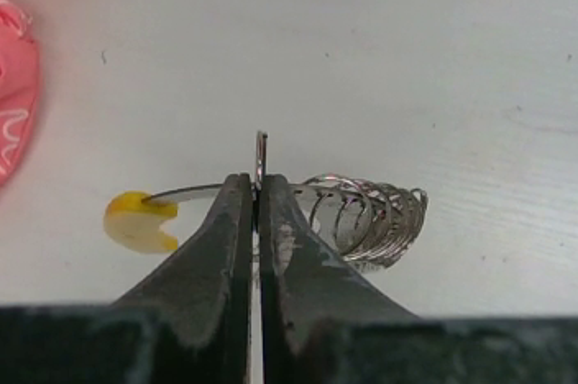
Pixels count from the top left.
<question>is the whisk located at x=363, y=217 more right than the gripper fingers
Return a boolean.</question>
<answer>True</answer>
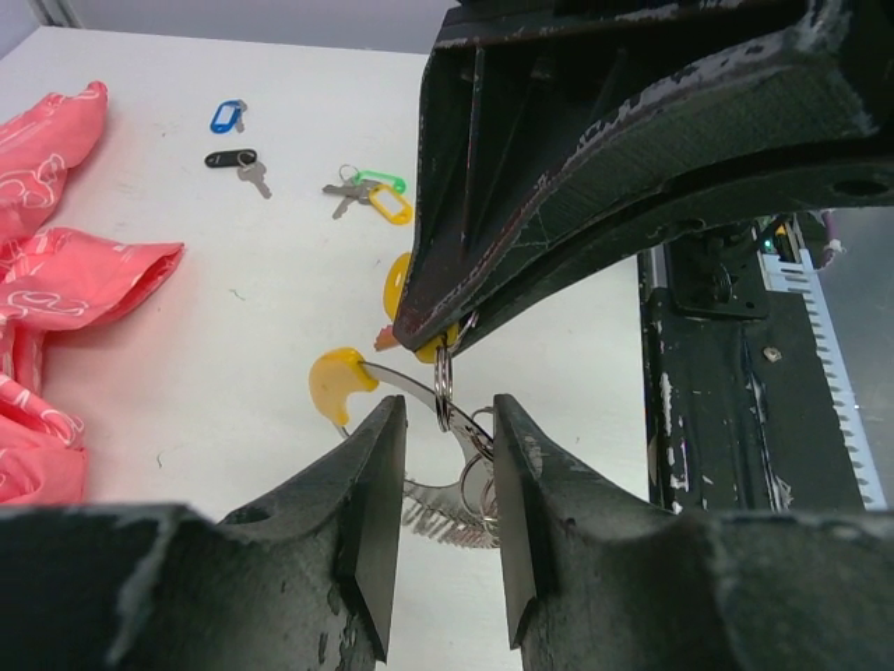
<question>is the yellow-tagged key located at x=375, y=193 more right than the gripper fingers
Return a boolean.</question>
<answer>False</answer>
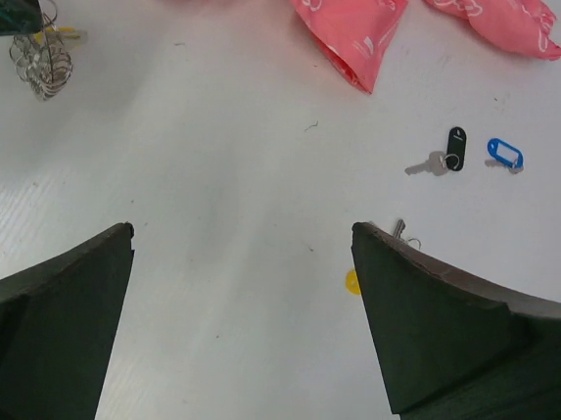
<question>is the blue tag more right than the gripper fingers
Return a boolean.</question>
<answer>True</answer>
